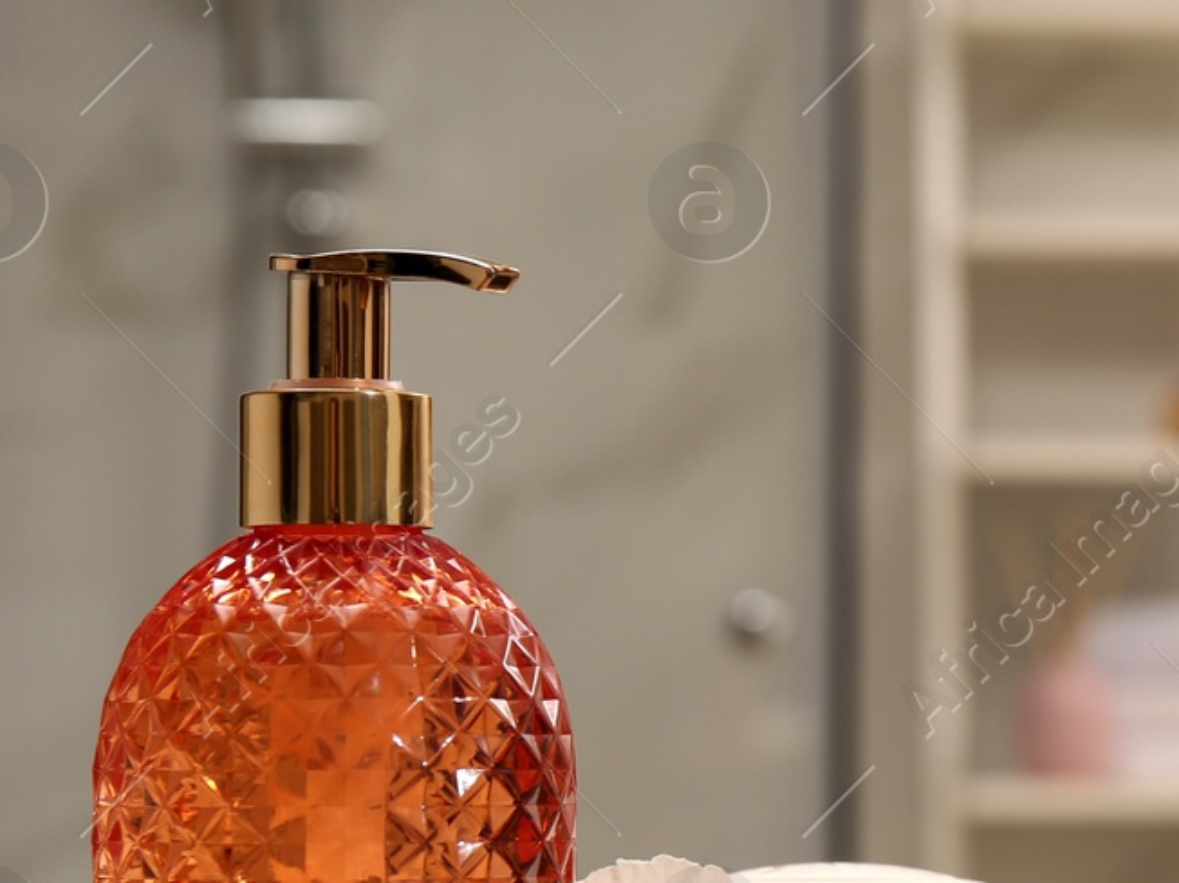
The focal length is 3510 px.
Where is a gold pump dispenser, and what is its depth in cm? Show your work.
Position in the image: (343, 396)
Edges: (304, 524), (392, 251)
Apparent span = sqrt((392 - 304)**2 + (524 - 251)**2) = 287 px
Physical span ~ 5.0 cm
Depth = focal length * physical span / apparent span = 3510 * 5.0 / 287 = 61.1 cm
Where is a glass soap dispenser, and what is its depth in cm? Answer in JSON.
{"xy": [315, 842], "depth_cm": 58.4}
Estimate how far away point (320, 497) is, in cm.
61.1
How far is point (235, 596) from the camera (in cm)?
60.1
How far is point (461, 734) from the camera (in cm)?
59.7
